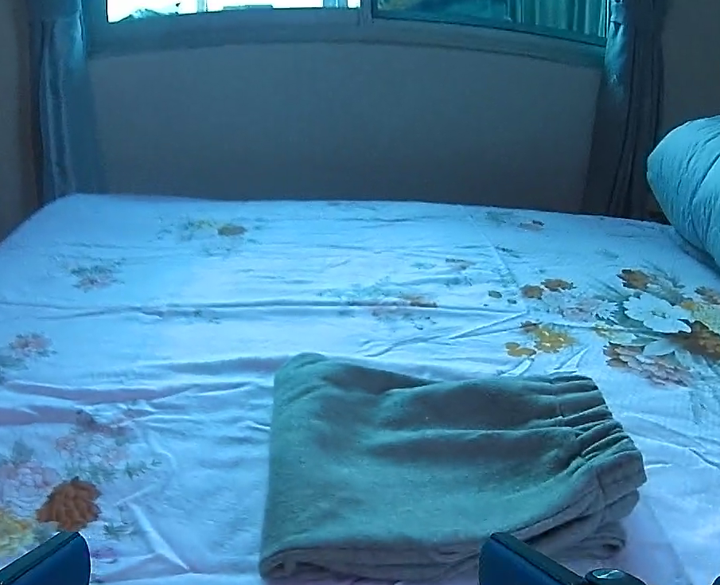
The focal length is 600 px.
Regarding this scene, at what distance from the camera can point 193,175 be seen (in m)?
1.737

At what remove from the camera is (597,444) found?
444 millimetres

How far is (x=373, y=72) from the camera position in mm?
1683

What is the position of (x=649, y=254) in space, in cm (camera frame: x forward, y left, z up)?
(116.7, -61.8, 10.2)

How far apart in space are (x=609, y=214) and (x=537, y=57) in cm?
53.1

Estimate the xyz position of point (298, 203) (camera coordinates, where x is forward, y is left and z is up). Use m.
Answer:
(1.348, 0.136, 0.205)

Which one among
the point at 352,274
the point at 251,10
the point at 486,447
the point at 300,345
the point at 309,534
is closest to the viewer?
the point at 309,534

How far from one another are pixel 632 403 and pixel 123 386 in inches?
22.59

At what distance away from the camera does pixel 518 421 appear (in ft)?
1.641

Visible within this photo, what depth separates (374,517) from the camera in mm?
404

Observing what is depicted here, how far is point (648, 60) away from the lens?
1596 mm

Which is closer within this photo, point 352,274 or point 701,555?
point 701,555

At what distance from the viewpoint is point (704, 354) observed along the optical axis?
2.464 ft

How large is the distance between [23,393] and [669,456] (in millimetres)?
705

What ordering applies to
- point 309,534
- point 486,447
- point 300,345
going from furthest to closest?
point 300,345 > point 486,447 > point 309,534

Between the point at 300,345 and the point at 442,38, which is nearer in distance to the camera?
the point at 300,345

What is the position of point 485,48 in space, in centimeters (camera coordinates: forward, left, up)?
(168.6, -39.3, 74.9)

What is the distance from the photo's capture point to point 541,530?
38.5 cm

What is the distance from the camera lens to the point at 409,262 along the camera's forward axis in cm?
99.6

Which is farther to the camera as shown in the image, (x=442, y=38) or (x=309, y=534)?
(x=442, y=38)

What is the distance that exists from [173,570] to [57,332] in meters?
0.453

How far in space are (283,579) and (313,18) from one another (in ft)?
5.312

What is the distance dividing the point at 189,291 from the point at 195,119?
1008mm
